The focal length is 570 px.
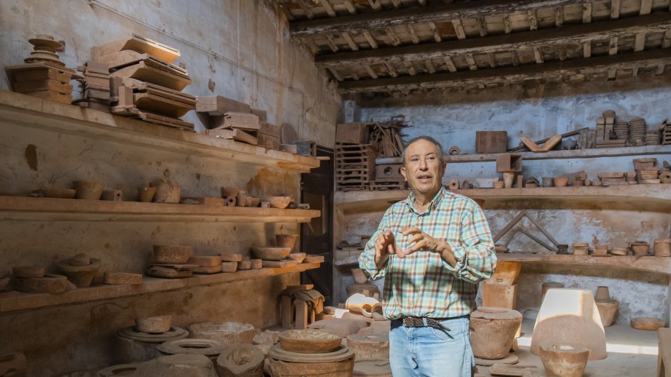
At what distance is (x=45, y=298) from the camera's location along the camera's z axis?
177 inches

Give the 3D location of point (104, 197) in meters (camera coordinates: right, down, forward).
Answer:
(-2.20, 0.09, 5.36)

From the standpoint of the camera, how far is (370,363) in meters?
5.81

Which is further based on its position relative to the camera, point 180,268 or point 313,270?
point 313,270

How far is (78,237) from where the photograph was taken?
553 centimetres

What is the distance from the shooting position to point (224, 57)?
305 inches

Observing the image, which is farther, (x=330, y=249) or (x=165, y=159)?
(x=330, y=249)

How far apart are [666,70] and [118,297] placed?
9.76 metres

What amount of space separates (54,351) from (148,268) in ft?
4.23

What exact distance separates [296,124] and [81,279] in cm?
537

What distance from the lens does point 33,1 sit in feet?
17.0

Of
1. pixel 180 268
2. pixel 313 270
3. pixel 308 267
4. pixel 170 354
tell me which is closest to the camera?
pixel 170 354

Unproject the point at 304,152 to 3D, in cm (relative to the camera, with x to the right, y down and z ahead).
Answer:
(-46, -53, 845)

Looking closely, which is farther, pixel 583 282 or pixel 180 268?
pixel 583 282

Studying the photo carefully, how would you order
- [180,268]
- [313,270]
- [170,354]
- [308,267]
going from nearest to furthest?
[170,354] → [180,268] → [308,267] → [313,270]

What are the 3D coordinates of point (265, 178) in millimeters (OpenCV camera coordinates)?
(-1053, -144, 8469)

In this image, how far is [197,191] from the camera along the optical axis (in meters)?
7.04

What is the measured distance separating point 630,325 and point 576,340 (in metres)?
3.47

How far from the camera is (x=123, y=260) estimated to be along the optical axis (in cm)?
600

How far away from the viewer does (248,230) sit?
7.99 metres

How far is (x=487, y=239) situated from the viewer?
2.87 m

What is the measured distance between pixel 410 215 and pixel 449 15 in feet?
20.8

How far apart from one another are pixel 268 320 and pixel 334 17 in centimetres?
494
